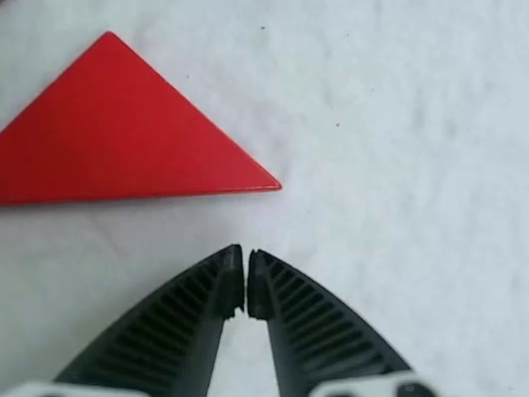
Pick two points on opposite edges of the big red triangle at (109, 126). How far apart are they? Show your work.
Physical size ≈ 4.8 cm
Edges: (104, 33), (113, 199)
Apparent size = sqrt((113 - 104)^2 + (199 - 33)^2) = 166 px
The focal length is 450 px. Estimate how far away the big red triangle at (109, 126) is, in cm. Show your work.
Depth = focal length * physical size / apparent size = 450 * 4.8 / 166 = 13.0 cm
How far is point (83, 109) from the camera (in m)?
0.129
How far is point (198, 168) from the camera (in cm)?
13.2
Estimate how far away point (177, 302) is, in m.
0.102
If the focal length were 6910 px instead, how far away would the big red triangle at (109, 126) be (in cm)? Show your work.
Depth = focal length * physical size / apparent size = 6910 * 4.8 / 166 = 199.8 cm
